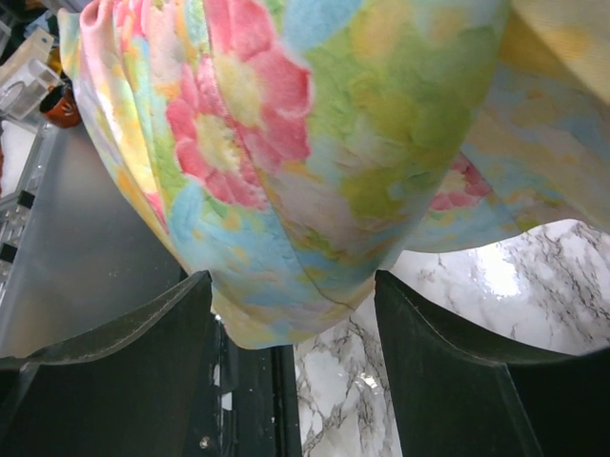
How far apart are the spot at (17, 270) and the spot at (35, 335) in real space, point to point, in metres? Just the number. 0.166
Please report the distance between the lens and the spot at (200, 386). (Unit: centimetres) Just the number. 39.3
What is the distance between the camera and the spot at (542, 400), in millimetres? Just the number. 47
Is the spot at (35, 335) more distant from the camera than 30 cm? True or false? true
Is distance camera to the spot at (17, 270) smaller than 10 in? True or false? false
